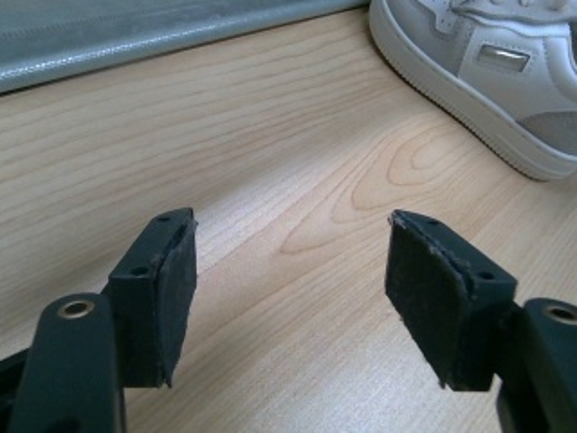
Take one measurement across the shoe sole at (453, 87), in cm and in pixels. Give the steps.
Physical span ~ 14.7 cm
Endpoints: (370, 26), (570, 172)
Span in the image = sqrt((570 - 370)**2 + (172 - 26)**2) = 248 px
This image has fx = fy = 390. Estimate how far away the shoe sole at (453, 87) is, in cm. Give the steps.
Depth = focal length * physical span / span in the image = 390 * 14.7 / 248 = 23.1 cm
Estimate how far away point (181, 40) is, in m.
0.191
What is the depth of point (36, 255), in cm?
12.7
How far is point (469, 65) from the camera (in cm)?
21.7
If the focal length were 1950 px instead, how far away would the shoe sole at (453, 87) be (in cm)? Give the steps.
Depth = focal length * physical span / span in the image = 1950 * 14.7 / 248 = 115.6 cm
